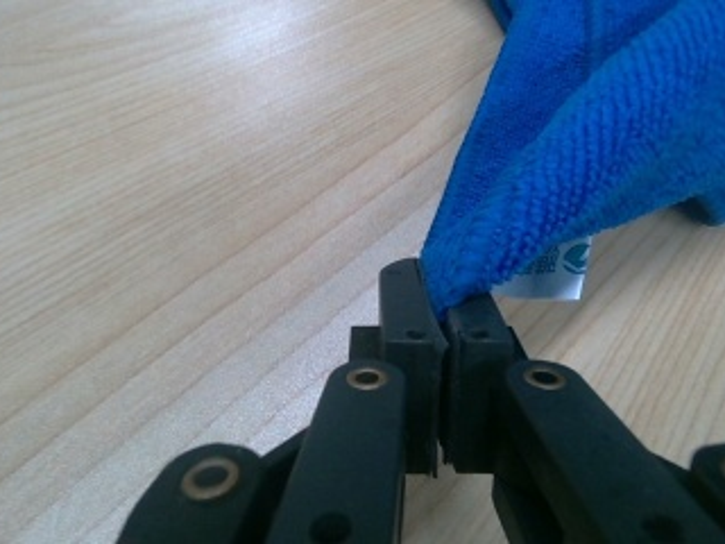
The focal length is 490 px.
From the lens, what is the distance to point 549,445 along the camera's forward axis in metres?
0.057

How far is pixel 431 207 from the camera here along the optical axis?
13.6cm

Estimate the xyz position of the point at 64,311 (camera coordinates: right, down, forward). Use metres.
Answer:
(-0.070, 0.009, 0.117)

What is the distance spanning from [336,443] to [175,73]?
0.463 ft

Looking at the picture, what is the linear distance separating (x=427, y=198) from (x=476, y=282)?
0.053m

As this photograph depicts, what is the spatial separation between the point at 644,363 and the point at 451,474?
0.189 feet

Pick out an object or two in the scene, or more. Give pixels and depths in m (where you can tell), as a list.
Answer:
- small white label (556, 273): 0.109 m
- cloth (619, 125)

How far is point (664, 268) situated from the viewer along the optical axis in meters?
0.134

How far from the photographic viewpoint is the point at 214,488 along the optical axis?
56 mm

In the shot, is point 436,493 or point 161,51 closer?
point 436,493

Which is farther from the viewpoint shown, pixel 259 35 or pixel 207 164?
pixel 259 35

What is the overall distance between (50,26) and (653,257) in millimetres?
203

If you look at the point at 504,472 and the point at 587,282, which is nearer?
the point at 504,472

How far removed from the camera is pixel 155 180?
0.448 feet

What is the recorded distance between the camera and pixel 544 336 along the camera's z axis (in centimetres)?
12.1

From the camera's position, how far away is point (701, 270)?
135mm

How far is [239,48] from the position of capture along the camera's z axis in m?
0.165

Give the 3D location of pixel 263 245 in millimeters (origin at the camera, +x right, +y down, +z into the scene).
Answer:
(-26, -7, 129)
